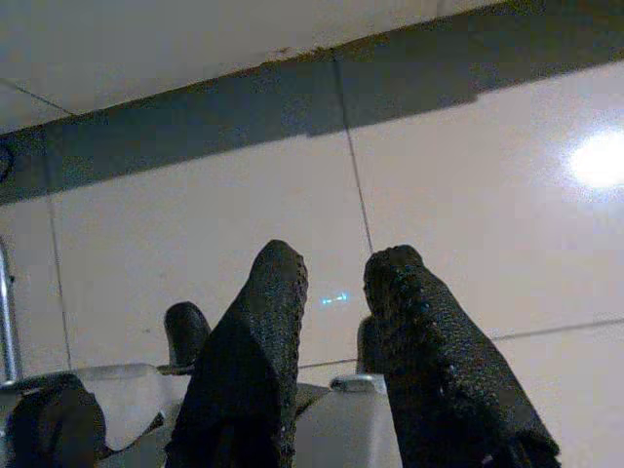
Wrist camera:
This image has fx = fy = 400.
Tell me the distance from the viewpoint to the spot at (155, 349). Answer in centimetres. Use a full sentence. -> From the lens, the spot at (155, 349) is about 68.2 centimetres away.
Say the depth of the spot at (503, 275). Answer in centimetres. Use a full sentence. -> The range from the camera to the spot at (503, 275) is 60.5 centimetres.
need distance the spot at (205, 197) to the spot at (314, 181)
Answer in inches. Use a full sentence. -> The vector from the spot at (205, 197) to the spot at (314, 181) has a length of 7.7 inches.
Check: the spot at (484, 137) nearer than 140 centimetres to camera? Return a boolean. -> true
